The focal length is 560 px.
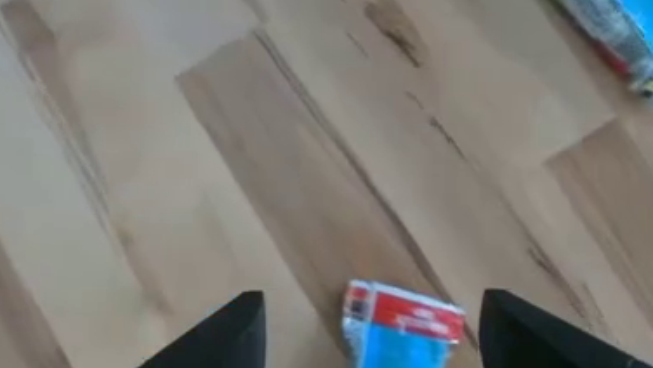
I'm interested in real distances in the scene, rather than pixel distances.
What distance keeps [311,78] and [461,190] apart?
71mm

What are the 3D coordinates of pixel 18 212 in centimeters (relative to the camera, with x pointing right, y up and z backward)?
(-12.0, -1.1, -21.5)

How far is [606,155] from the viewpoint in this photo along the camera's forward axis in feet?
0.697

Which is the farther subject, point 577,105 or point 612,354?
point 577,105

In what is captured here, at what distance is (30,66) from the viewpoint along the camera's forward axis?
0.735ft

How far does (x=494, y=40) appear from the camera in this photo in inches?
8.70

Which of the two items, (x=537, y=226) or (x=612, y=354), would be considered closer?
(x=612, y=354)

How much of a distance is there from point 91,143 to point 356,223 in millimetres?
108

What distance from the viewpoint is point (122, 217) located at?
0.700 ft

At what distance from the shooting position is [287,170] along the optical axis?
0.215 meters

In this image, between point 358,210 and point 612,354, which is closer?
point 612,354

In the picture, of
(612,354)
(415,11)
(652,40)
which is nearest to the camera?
(612,354)

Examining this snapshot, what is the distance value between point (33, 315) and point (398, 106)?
160 millimetres

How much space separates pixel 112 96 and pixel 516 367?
0.617 ft

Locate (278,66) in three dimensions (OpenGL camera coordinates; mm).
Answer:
(-19, 45, -222)

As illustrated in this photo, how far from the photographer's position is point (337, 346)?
0.204m

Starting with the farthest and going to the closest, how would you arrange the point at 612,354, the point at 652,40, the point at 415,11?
1. the point at 415,11
2. the point at 652,40
3. the point at 612,354

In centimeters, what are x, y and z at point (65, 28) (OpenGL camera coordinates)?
(-10.5, 6.2, -22.6)

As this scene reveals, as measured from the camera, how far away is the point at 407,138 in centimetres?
21.6

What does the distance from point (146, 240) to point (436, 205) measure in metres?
0.110

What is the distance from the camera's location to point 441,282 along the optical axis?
206 millimetres

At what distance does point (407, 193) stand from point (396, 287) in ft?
0.116

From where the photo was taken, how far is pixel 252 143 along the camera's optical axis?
217mm
